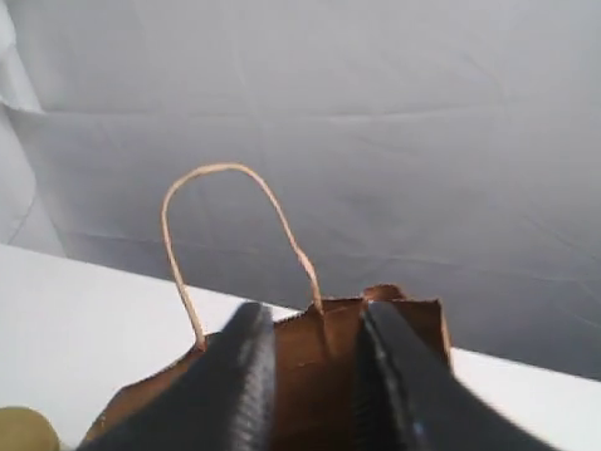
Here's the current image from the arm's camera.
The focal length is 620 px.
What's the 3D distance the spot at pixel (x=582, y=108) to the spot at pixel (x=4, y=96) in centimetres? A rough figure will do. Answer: About 85 cm
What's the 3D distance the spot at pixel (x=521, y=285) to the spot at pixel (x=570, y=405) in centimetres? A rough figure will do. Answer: About 33 cm
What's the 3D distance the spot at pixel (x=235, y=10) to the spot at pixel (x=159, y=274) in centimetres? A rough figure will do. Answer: About 61 cm
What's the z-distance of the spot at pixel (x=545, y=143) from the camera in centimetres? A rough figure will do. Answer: About 78 cm
